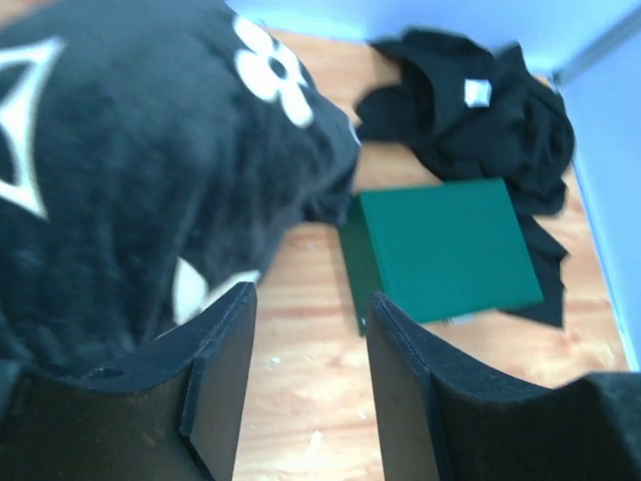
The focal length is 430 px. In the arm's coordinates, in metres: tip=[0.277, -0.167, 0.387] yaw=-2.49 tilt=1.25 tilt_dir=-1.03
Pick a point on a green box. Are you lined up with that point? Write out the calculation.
Green box: at (433, 243)
Where the gripper would land, going straight down: (203, 371)
Error right in the picture ~ 0.250 m
Error up in the picture ~ 0.155 m
Picture right, in the arm's axes = (cos(yaw), sin(yaw)) = (cos(-2.49), sin(-2.49)) = (-0.795, -0.606)
Picture up, in the arm's axes = (-sin(yaw), cos(yaw)) = (0.606, -0.795)
Move = error right * picture right + error up * picture up = 0.250 * (-0.795, -0.606) + 0.155 * (0.606, -0.795) = (-0.105, -0.275) m
Target = tip + move = (0.277, -0.167) + (-0.105, -0.275) = (0.172, -0.442) m
Distance to move = sqrt((-0.105)**2 + (-0.275)**2) = 0.294 m
Lined up (within 0.02 m)? 0.294 >= 0.02, so no
